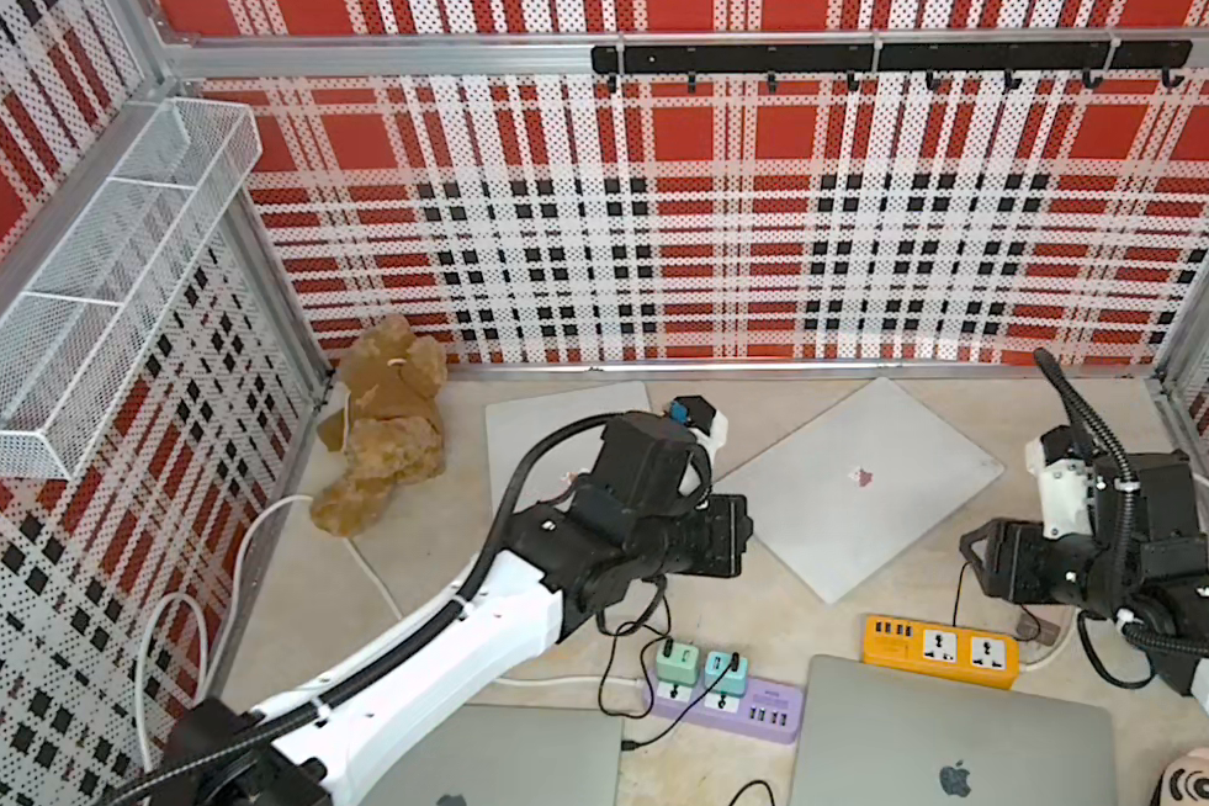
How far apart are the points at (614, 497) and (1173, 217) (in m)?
0.857
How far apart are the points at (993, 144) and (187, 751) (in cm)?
96.5
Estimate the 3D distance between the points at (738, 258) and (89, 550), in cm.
76.9
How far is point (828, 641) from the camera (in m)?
0.982
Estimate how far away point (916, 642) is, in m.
0.945
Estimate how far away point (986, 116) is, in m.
0.998
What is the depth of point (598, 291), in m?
1.207
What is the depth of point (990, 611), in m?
1.007
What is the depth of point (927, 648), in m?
0.939
